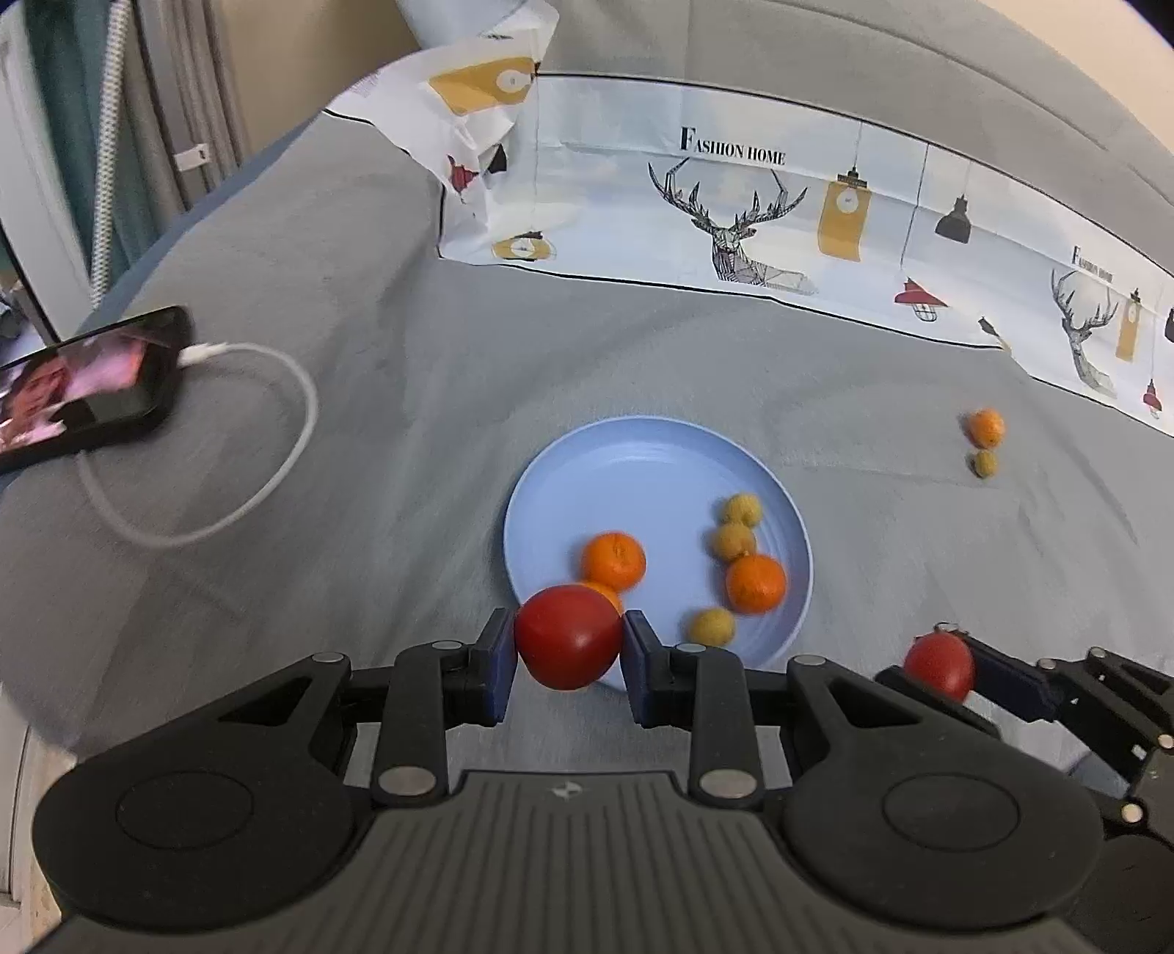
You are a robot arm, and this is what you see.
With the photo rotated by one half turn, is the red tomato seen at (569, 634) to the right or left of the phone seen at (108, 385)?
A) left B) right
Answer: A
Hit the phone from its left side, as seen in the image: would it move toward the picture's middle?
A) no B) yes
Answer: B
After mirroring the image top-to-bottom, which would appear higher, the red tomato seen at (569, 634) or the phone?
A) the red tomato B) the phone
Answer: A
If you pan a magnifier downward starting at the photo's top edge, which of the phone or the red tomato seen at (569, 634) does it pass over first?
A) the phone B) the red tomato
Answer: A
